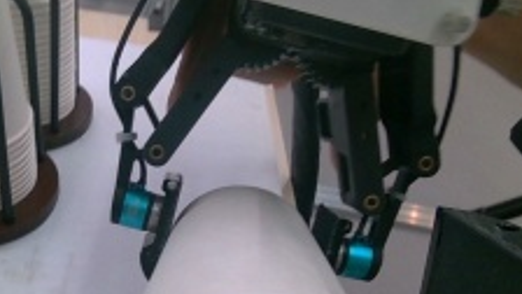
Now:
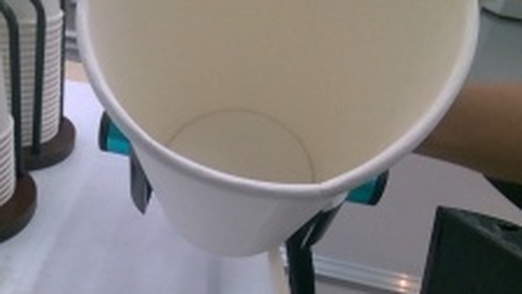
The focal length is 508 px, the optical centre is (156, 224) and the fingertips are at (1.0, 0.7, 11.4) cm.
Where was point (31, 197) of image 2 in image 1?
[53, 182]
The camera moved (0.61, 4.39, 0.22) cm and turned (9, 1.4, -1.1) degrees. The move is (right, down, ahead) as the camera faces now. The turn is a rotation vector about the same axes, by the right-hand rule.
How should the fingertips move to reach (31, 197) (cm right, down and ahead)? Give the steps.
Same point in image 1: (53, 182)
Lens distortion: small
With the camera's turn undone = (53, 182) rotated by (-9, -1.4, 1.1) degrees = (40, 260)
Disparity in y = 260 − 197 = 63 px
Pixels from centre = 260 − 224 = 36 px
Depth = (focal length × move down − pixels from centre × move ahead) ÷ disparity = (508 × 4.39 − 36 × 0.22) ÷ 63 = (2230.12 − 7.92) ÷ 63 = 2222.2 ÷ 63 = 35.3 cm
Right of the camera = (x − centre x) × depth ÷ focal length = (31 − 156) × 35.3 ÷ 508 = -8.7 cm
Down from the camera = (y − centre y) × depth ÷ focal length = (197 − 224) × 35.3 ÷ 508 = -1.9 cm
From the fingertips = (right, down, depth) − fingertips = (-8.7, -1.9, 35.3) − (1.0, 0.7, 11.4) = (-9.7, -2.6, 23.9) cm
Would the fingertips close on that exact spot? no
